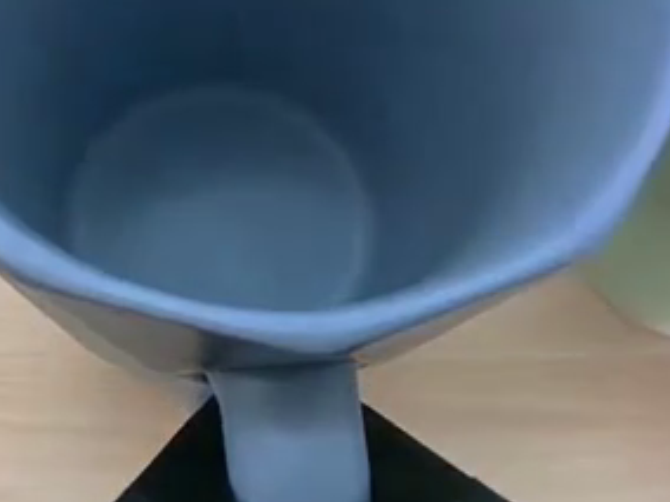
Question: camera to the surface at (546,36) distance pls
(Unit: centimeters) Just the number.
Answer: 11.0

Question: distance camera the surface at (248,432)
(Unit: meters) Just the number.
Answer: 0.076

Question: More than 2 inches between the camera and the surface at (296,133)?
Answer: yes

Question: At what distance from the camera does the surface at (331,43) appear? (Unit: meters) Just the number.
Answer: 0.142

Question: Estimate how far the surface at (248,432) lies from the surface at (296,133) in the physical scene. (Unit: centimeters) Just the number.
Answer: 9.0

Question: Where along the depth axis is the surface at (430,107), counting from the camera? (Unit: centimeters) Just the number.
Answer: 13.5

